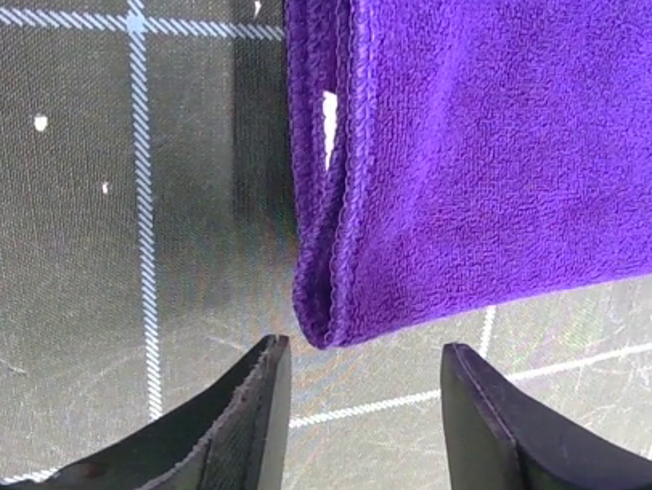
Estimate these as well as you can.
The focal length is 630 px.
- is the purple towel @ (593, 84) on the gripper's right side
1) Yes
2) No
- 1
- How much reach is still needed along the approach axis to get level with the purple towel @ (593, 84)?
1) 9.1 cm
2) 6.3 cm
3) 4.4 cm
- 2
